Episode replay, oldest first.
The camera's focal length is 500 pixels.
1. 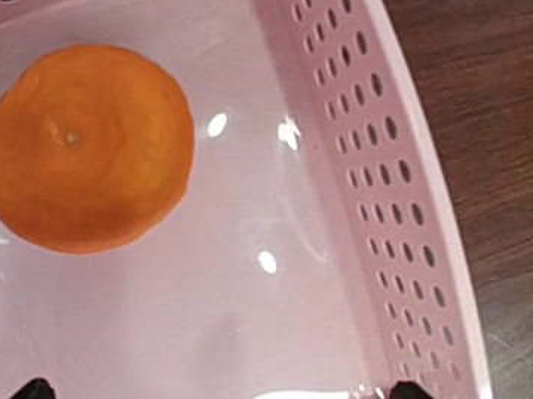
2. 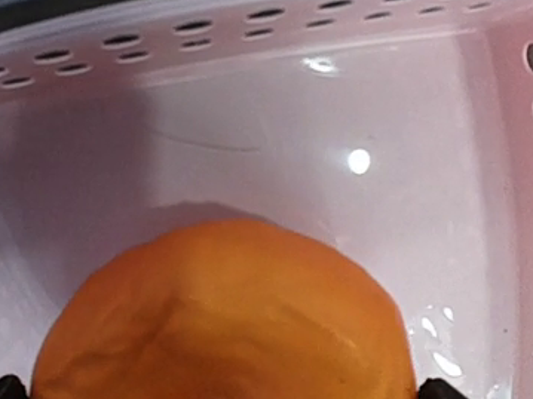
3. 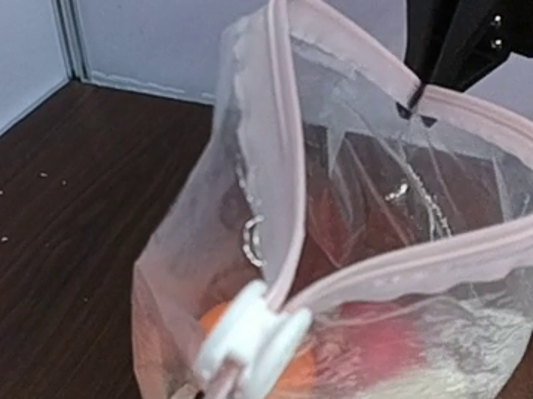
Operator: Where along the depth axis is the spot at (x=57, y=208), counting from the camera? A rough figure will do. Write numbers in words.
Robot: five hundred thirty-two millimetres
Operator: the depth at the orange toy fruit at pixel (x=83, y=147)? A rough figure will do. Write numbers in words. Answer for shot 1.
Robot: one hundred fifty-five millimetres
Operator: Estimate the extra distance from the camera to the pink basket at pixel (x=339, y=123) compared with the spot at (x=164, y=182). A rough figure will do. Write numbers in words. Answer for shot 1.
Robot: thirty-six millimetres
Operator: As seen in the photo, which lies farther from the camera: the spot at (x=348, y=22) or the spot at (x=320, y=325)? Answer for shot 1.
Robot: the spot at (x=320, y=325)
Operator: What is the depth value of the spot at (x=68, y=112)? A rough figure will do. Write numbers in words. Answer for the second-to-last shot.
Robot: one hundred twenty-seven millimetres
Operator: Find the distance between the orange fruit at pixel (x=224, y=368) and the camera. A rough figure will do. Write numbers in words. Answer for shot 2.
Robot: eighty-six millimetres
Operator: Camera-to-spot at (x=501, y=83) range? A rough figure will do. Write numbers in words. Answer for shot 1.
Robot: two hundred forty-three millimetres
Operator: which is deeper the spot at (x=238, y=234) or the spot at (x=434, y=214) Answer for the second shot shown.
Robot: the spot at (x=434, y=214)
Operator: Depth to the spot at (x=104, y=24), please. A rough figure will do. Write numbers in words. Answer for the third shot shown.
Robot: seven hundred forty-one millimetres
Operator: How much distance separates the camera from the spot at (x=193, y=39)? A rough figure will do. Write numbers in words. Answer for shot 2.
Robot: one hundred five millimetres
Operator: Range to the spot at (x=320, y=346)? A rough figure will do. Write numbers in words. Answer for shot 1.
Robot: two hundred twenty-five millimetres
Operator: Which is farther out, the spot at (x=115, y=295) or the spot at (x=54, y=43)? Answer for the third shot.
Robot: the spot at (x=54, y=43)
